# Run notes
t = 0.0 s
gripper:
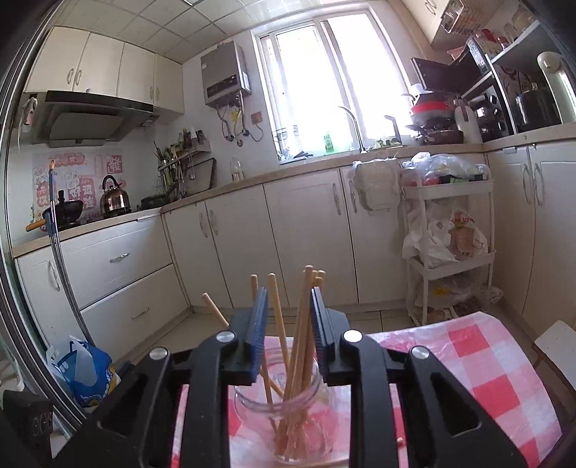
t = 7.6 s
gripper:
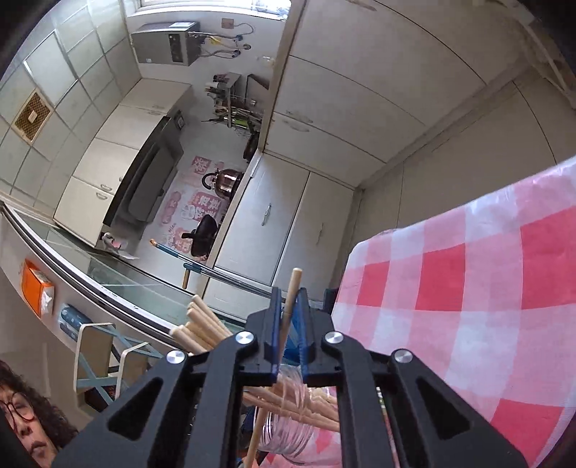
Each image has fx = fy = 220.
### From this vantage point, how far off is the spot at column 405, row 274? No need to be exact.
About 21 centimeters

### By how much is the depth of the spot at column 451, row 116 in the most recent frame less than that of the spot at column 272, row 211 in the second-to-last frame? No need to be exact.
44 centimeters

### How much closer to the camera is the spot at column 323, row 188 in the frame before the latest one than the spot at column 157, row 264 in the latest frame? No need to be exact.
62 centimeters

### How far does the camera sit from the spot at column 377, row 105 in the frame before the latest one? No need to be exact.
About 133 centimeters

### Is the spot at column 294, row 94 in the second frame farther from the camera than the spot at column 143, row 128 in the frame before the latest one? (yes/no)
No

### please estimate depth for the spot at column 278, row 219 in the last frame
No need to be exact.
About 132 centimeters

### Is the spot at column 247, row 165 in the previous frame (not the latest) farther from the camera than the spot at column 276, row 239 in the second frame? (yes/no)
Yes

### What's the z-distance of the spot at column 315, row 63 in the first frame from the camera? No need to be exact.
About 139 centimeters

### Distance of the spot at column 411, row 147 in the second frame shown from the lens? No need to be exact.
About 91 centimeters

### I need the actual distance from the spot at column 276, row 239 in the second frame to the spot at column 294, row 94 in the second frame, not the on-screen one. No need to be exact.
About 80 centimeters

